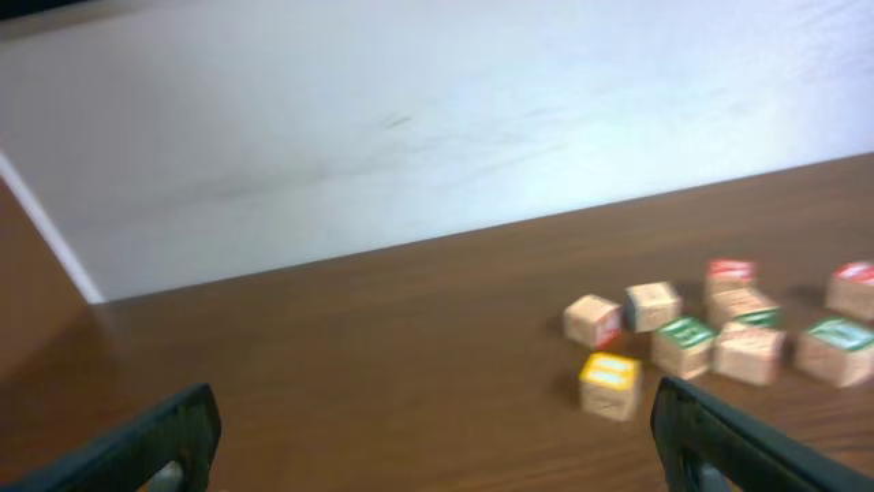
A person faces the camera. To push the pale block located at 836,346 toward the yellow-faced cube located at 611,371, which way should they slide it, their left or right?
Right
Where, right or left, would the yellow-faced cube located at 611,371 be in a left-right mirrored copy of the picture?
Left
